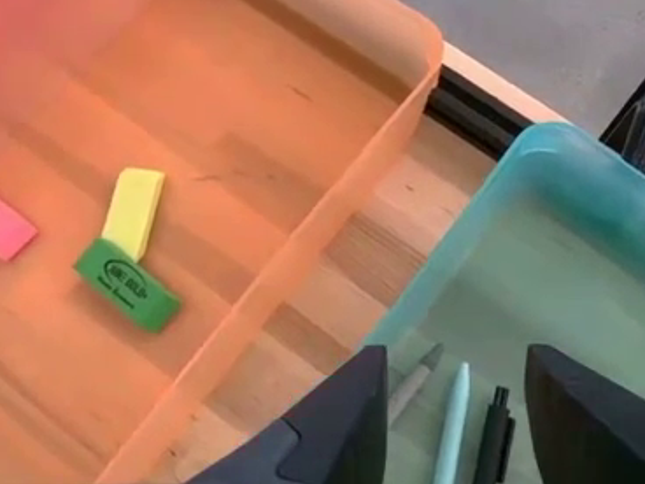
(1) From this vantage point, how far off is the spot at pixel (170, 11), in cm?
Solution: 34 cm
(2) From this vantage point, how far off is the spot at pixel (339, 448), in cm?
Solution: 7 cm
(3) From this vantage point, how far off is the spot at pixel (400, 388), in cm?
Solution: 26 cm
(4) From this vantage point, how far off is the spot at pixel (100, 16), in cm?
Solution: 34 cm
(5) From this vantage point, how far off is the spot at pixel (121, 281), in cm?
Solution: 28 cm
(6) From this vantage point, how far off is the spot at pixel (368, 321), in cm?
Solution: 28 cm
